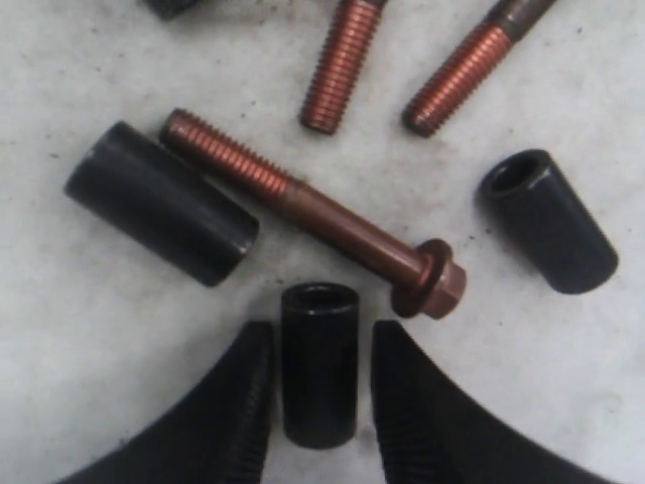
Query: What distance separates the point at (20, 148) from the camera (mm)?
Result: The point at (20, 148) sits about 98 millimeters away.
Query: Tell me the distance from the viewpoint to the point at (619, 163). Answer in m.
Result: The point at (619, 163) sits about 0.130 meters away.
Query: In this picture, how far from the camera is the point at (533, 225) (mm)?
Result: Roughly 113 millimeters.
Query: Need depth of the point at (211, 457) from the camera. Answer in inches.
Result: The depth is 2.6 inches.
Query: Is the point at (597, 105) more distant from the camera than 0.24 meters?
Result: Nope
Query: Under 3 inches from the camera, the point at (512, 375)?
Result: Nope
